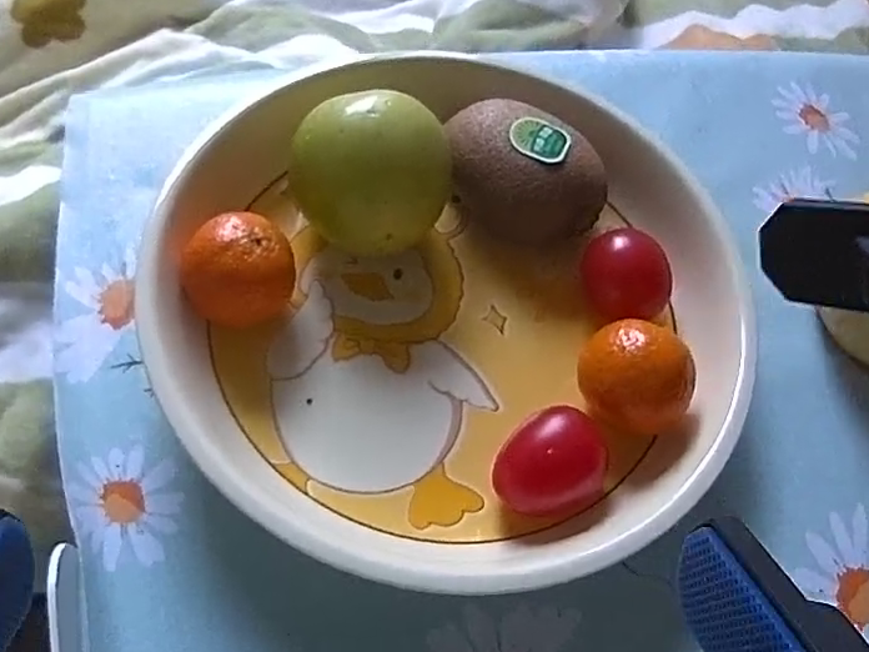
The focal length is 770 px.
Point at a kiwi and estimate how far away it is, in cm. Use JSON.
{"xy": [527, 172], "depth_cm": 25.2}
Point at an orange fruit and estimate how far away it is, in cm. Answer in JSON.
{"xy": [638, 375], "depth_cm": 21.3}
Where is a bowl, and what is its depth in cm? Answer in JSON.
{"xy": [437, 347], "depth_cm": 25.3}
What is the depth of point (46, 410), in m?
0.416
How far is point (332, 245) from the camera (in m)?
0.272
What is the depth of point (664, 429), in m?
0.216
